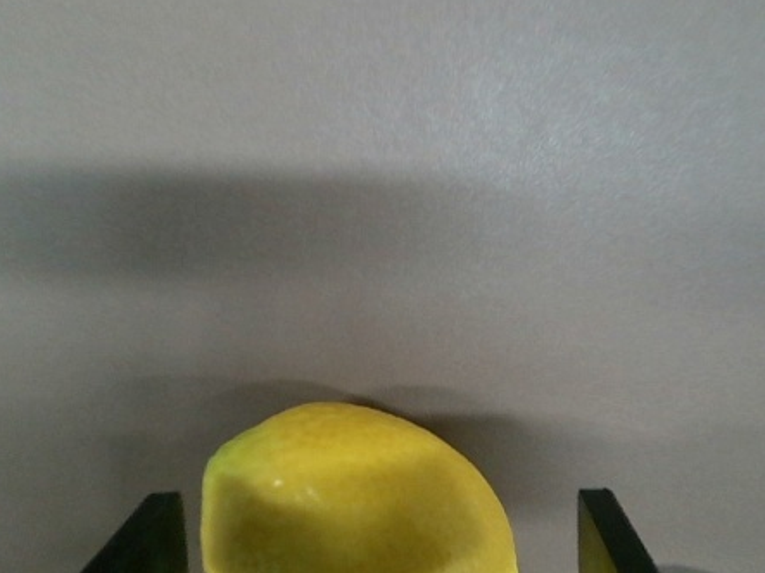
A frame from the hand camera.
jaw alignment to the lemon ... Left: 0.5 centimeters; down: 0.5 centimeters
